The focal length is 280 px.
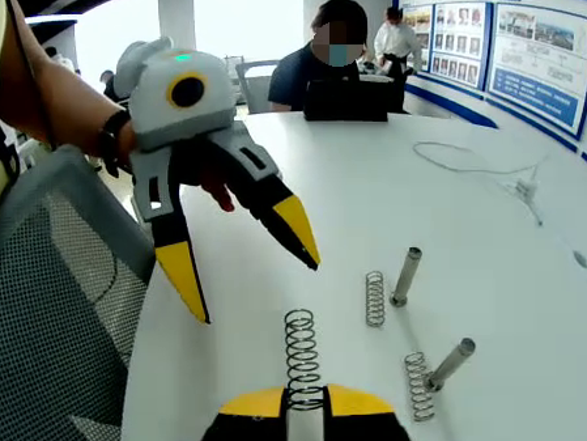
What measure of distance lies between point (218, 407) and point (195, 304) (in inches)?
3.31

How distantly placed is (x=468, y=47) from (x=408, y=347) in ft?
11.19

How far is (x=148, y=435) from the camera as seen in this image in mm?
128

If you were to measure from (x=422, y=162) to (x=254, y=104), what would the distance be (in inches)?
39.41

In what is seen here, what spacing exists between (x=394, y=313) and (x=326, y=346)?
0.07m

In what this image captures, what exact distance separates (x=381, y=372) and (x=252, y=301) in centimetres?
12.1

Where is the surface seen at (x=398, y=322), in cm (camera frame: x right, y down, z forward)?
(8.7, 8.3, 20.5)

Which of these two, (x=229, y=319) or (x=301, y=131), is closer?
(x=229, y=319)

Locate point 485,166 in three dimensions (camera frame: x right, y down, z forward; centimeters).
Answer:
(41.6, -13.3, 49.1)

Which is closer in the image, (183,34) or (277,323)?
(277,323)

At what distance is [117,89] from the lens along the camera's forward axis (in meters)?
0.15

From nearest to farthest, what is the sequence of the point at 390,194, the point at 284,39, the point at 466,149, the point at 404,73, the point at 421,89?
the point at 390,194, the point at 466,149, the point at 404,73, the point at 421,89, the point at 284,39

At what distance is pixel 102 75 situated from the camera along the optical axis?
289.0 centimetres

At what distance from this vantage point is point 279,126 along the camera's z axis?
0.66 m

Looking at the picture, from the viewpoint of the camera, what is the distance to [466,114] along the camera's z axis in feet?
8.34

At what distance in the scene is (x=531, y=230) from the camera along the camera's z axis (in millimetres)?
308

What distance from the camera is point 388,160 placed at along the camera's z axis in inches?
18.77

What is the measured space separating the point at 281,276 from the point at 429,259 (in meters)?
0.16

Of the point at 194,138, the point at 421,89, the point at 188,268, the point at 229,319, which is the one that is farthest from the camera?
the point at 421,89

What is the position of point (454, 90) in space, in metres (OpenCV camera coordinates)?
(1.884, -1.638, 2.654)

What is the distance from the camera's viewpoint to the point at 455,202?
14.25 inches

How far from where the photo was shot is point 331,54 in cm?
81.7
